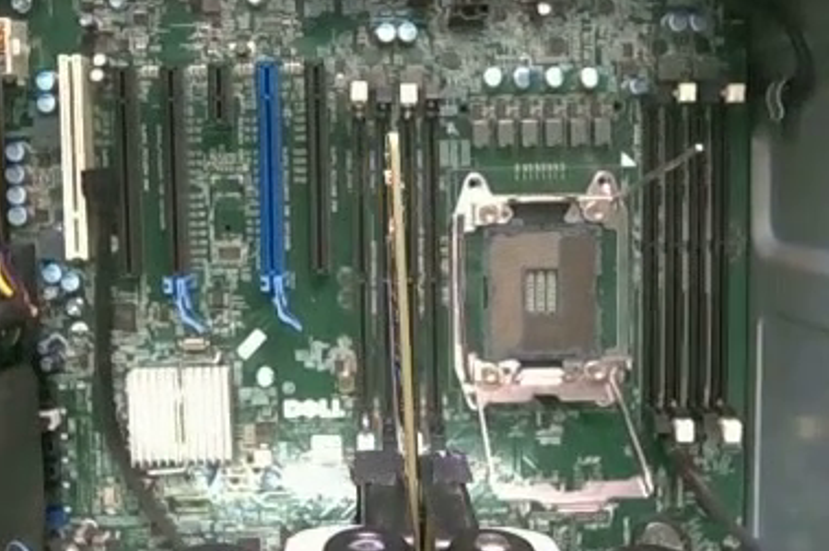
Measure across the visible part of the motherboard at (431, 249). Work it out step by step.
Physical size ~ 30.7 cm
Edges: (40, 269), (745, 233)
Apparent size = sqrt((745 - 40)**2 + (269 - 233)**2) = 706 px
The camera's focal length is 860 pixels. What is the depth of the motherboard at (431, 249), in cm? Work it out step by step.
Distance from the camera = focal length * physical size / apparent size = 860 * 30.7 / 706 = 37.4 cm
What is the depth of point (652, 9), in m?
0.371
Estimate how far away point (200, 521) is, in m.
0.380
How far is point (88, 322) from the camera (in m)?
0.378
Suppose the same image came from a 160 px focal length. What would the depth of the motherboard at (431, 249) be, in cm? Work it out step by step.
Distance from the camera = focal length * physical size / apparent size = 160 * 30.7 / 706 = 7.0 cm
